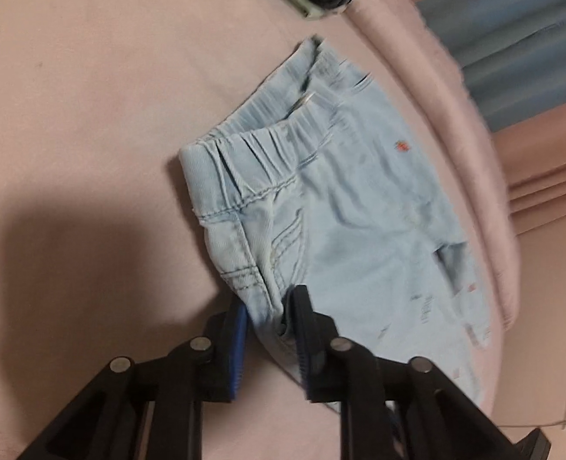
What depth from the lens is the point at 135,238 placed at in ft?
0.313

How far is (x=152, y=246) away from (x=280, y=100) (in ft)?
0.424

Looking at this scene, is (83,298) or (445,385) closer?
(445,385)

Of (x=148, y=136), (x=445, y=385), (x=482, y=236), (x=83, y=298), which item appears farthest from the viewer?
(x=482, y=236)

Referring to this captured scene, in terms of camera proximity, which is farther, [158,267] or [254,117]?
[254,117]

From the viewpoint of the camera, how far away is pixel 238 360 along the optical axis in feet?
0.260

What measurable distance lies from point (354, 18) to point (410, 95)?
0.189 m

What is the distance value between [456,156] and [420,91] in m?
0.170

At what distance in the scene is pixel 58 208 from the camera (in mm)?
76

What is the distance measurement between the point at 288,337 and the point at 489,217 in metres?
0.695

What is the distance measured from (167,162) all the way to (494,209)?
742mm

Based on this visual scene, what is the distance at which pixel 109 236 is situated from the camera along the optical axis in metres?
0.089

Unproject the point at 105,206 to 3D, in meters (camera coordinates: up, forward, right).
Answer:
(0.009, 0.090, -0.071)

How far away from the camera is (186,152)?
0.106m

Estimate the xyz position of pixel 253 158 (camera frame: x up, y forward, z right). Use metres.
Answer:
(0.035, 0.127, -0.015)

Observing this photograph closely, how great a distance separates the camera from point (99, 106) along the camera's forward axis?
0.092 m

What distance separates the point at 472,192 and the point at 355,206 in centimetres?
54.2

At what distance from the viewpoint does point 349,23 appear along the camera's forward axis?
361 mm

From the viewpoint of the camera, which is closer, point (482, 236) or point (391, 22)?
point (391, 22)

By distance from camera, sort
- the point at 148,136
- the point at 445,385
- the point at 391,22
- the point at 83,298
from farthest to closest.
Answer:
the point at 391,22 > the point at 148,136 > the point at 83,298 > the point at 445,385

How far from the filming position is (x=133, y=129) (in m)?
0.102

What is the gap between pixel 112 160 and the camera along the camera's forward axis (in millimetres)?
94

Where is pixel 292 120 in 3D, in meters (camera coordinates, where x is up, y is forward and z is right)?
(0.070, 0.161, 0.007)
